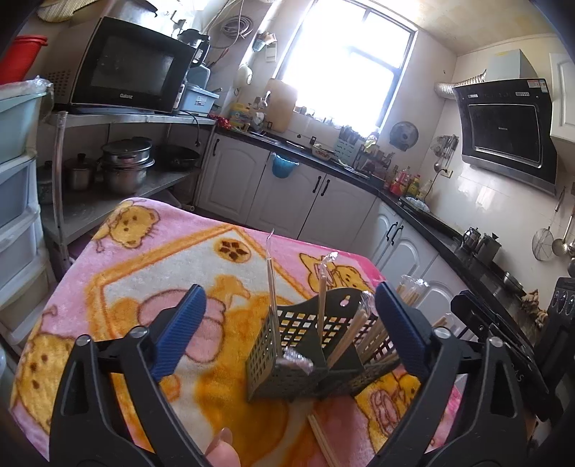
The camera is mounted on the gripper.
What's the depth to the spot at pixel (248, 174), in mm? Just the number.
1502
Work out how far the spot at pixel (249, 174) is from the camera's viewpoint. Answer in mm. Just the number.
1501
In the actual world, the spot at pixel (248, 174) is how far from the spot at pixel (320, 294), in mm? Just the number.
1390
